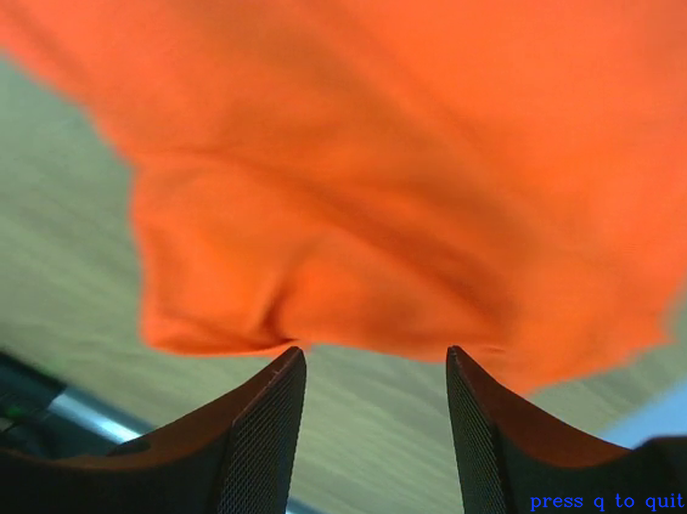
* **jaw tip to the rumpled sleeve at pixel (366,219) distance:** 8.0 centimetres
